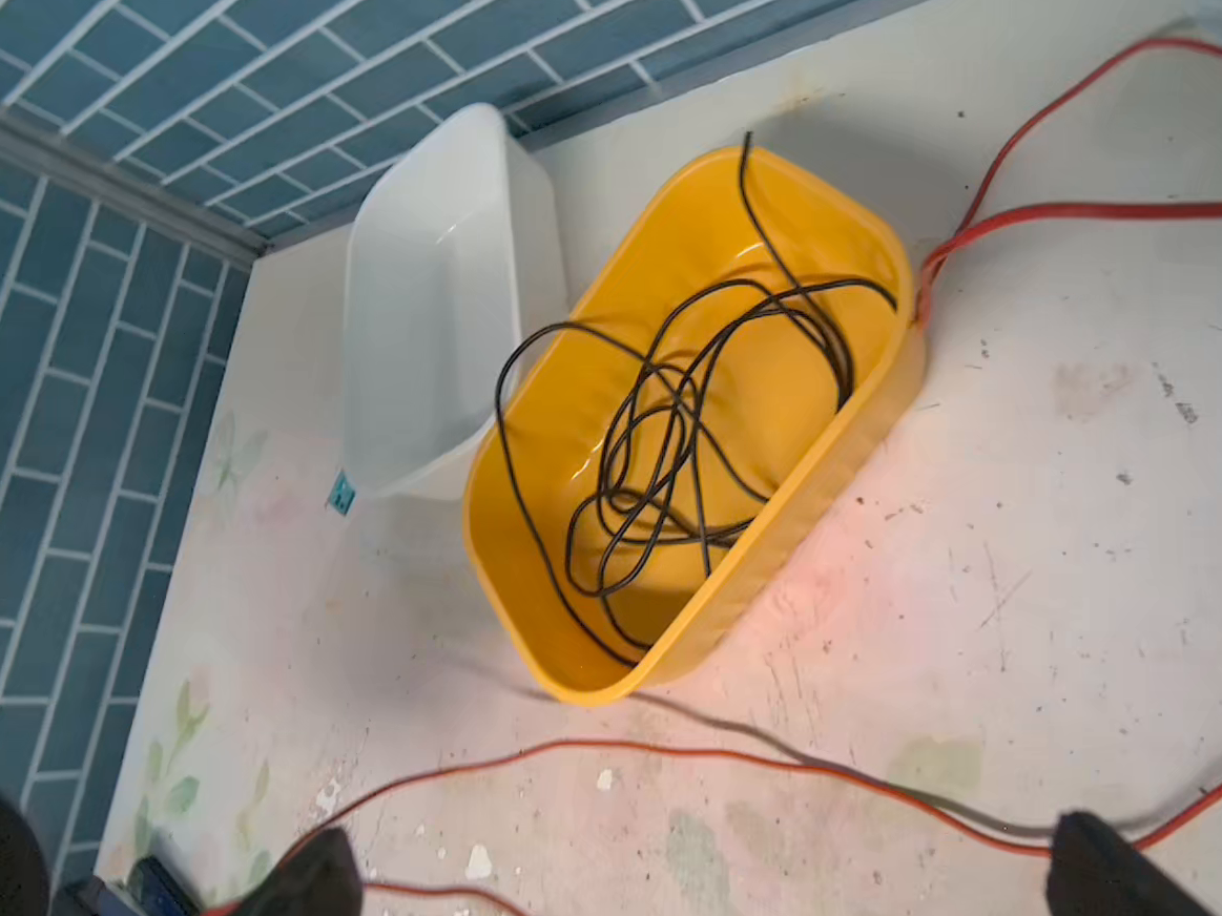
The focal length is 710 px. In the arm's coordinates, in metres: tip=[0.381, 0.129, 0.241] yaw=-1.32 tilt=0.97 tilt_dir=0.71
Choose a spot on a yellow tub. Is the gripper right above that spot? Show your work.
Yellow tub: at (689, 222)
Spot straight below the gripper: (1006, 778)
Gap right in the image ~ -0.109 m
Gap up in the image ~ 0.253 m
Image right, in the arm's axes = (cos(yaw), sin(yaw)) = (cos(-1.32), sin(-1.32)) = (0.248, -0.969)
Image up, in the arm's axes = (-sin(yaw), cos(yaw)) = (0.969, 0.248)
Move = gap right * image right + gap up * image up = -0.109 * (0.248, -0.969) + 0.253 * (0.969, 0.248) = (0.218, 0.168) m
New position = tip + move = (0.381, 0.129) + (0.218, 0.168) = (0.599, 0.297) m
Length of the move = sqrt(0.218**2 + 0.168**2) = 0.275 m
Lined up (within 0.02 m)? 0.275 >= 0.02, so no
